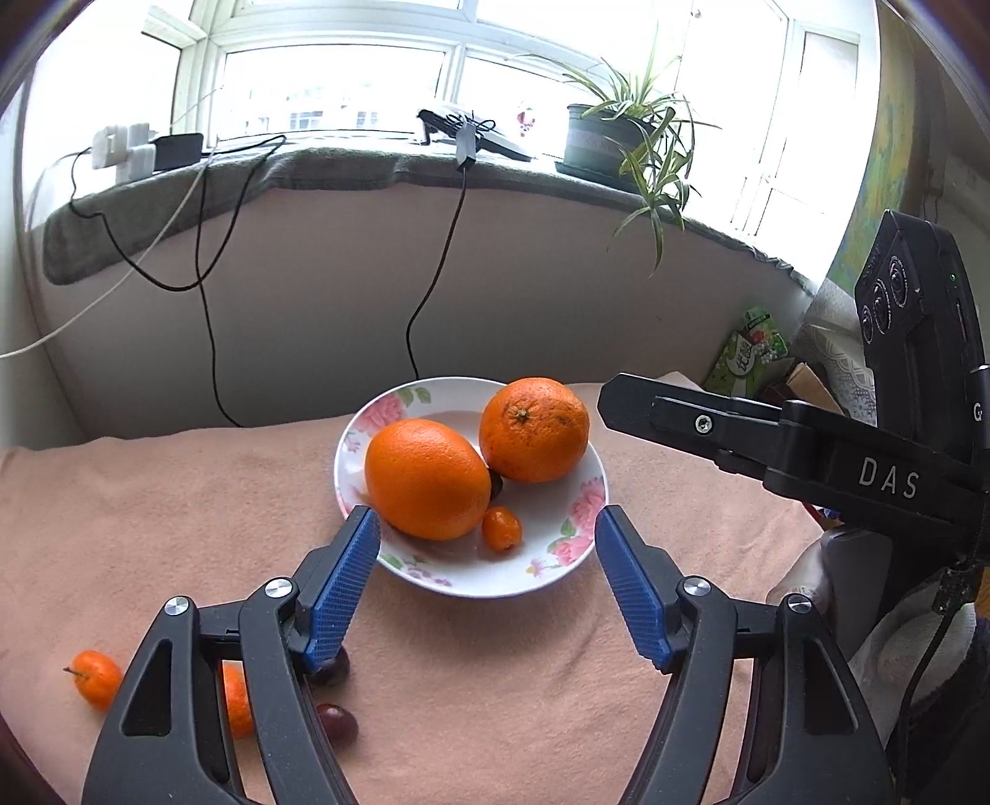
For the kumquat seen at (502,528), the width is 2.4 cm.
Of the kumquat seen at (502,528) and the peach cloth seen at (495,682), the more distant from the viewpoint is the kumquat.
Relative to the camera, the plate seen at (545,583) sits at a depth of 18.4 cm.
